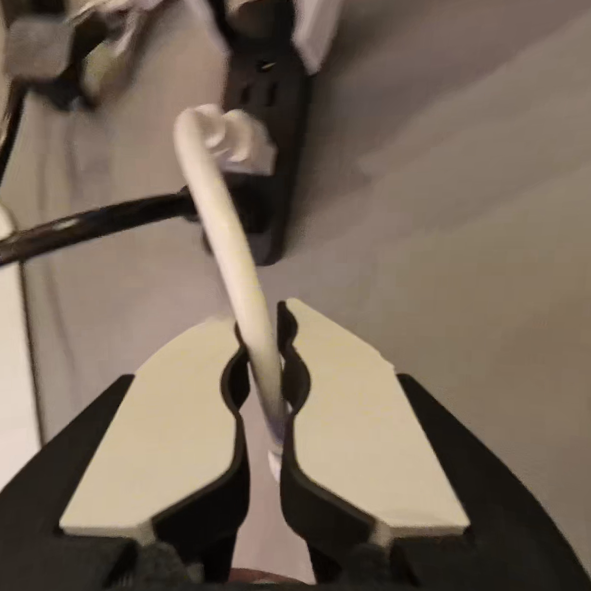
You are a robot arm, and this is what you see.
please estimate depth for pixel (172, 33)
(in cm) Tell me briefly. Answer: About 23.2 centimetres.
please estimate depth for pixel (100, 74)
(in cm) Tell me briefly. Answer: About 24.1 centimetres.
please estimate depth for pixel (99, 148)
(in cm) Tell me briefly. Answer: About 24.5 centimetres.
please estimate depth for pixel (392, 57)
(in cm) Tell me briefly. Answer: About 21.2 centimetres.
